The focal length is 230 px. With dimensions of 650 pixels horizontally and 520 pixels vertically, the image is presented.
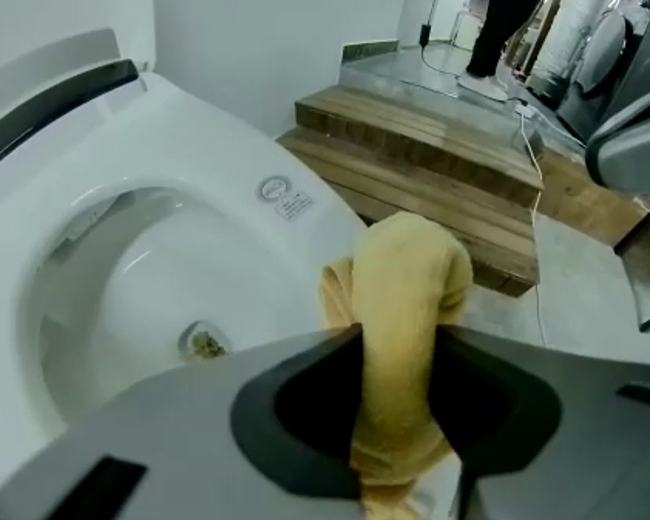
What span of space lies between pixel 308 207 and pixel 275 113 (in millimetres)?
803

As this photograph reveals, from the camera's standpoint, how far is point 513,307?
0.557 metres

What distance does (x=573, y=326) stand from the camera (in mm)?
492

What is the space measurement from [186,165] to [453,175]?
80.2 centimetres

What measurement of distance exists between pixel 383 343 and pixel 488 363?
0.124 feet

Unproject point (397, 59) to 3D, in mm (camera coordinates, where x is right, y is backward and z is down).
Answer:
(395, -1074, -1257)

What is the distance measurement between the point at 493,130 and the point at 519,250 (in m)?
0.604

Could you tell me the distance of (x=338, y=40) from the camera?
2.524 feet

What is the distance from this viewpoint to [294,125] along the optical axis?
89.2cm

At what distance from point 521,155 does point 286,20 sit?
1.026 metres

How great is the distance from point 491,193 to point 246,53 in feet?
3.094

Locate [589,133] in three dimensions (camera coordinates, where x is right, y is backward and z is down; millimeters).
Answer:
(1205, -530, -541)

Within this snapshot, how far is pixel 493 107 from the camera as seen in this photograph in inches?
28.43

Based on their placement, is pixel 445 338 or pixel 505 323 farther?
pixel 505 323

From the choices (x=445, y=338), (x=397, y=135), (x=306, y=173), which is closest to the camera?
(x=445, y=338)

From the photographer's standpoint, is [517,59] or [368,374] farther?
[517,59]

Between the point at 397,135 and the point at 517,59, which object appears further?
the point at 517,59

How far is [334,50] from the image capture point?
0.789 meters

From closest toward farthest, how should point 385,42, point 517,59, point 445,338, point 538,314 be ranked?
1. point 445,338
2. point 538,314
3. point 385,42
4. point 517,59

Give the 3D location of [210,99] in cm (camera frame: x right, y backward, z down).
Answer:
(-33.7, -53.8, -41.2)

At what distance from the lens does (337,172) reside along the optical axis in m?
0.727

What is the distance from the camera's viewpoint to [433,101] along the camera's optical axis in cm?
80.1

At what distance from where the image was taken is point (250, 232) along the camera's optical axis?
177 mm
